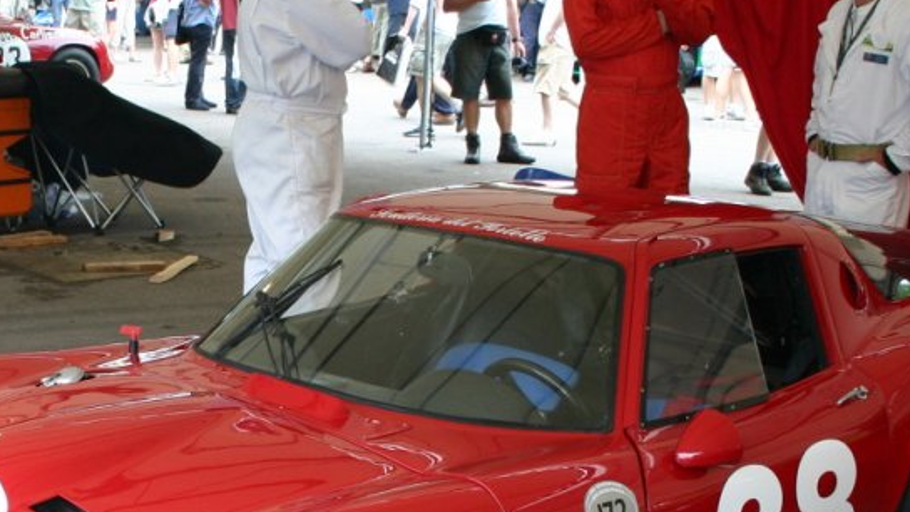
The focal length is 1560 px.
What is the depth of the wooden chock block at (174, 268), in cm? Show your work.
Edge pixels: (152, 283), (196, 254)
Actual size: about 29.6 cm
Size in the image = sqrt((196 - 152)^2 + (283 - 254)^2) = 53 px
Depth = focal length * actual size / size in the image = 1560 * 29.6 / 53 = 871.2 cm
